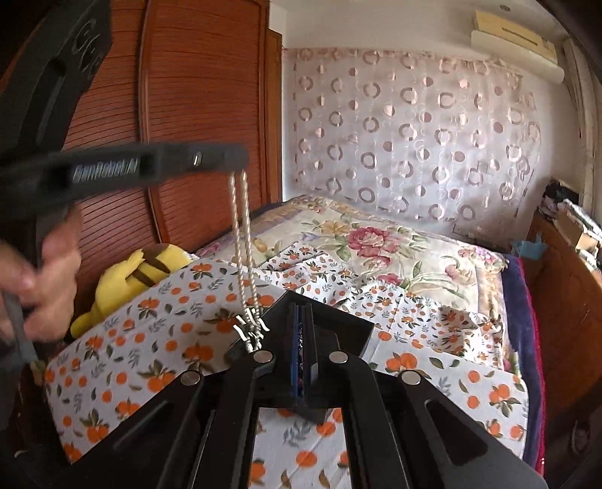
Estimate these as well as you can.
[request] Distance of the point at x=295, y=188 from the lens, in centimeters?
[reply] 234.7 centimeters or so.
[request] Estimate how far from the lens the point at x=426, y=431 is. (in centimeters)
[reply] It's 4.2 centimeters away.
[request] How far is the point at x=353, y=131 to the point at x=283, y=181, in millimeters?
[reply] Roughly 929 millimeters.
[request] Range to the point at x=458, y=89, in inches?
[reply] Close to 44.2 inches.
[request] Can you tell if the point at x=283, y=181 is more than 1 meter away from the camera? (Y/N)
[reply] Y
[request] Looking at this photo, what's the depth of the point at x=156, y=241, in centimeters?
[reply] Somewhere near 85.9 centimeters.
